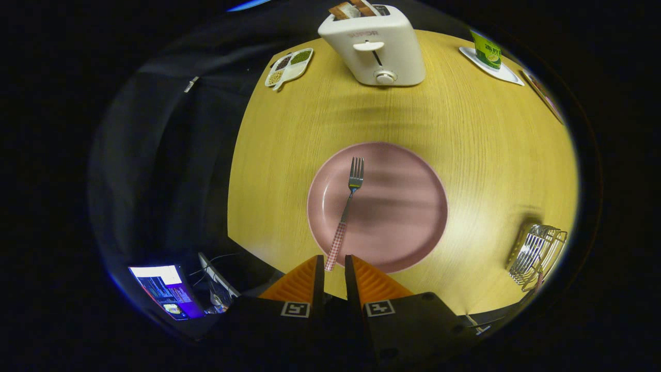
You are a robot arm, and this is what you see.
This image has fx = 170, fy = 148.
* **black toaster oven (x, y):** black toaster oven not found
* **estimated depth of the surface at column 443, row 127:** 7.9 inches
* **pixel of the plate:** column 403, row 217
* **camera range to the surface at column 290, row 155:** 13.5 inches
